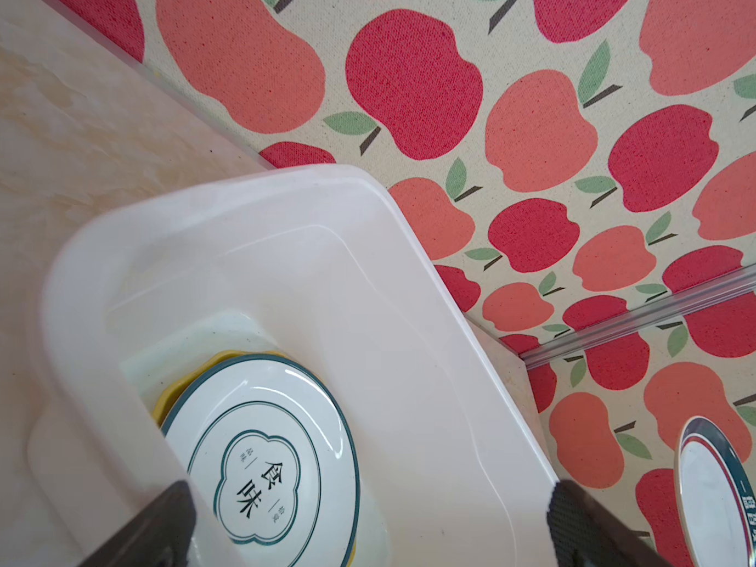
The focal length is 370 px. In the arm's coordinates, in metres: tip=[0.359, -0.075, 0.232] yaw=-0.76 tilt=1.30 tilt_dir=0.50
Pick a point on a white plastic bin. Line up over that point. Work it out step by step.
White plastic bin: at (284, 260)
Where the gripper would land: (93, 562)
Offset right in the picture ≈ 0.028 m
Offset up in the picture ≈ 0.178 m
Picture right, in the arm's axes = (cos(yaw), sin(yaw)) = (cos(-0.76), sin(-0.76)) = (0.725, -0.689)
Picture up, in the arm's axes = (-sin(yaw), cos(yaw)) = (0.689, 0.725)
Move = offset right * picture right + offset up * picture up = 0.028 * (0.725, -0.689) + 0.178 * (0.689, 0.725) = (0.143, 0.110) m
New position = tip + move = (0.359, -0.075) + (0.143, 0.110) = (0.502, 0.035) m
Length of the move = sqrt(0.143^2 + 0.110^2) = 0.180 m
Lined up to begin with (within 0.02 m)? 0.180 >= 0.02, so no
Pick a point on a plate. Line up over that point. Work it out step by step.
Plate: at (255, 430)
Where the gripper would land: (93, 562)
Offset right in the picture ≈ 0.067 m
Offset up in the picture ≈ 0.080 m
Picture right, in the arm's axes = (cos(yaw), sin(yaw)) = (cos(-0.76), sin(-0.76)) = (0.725, -0.689)
Picture up, in the arm's axes = (-sin(yaw), cos(yaw)) = (0.689, 0.725)
Move = offset right * picture right + offset up * picture up = 0.067 * (0.725, -0.689) + 0.080 * (0.689, 0.725) = (0.104, 0.012) m
New position = tip + move = (0.359, -0.075) + (0.104, 0.012) = (0.463, -0.063) m
Length of the move = sqrt(0.104^2 + 0.012^2) = 0.105 m
Lined up to begin with (within 0.02 m)? 0.105 >= 0.02, so no
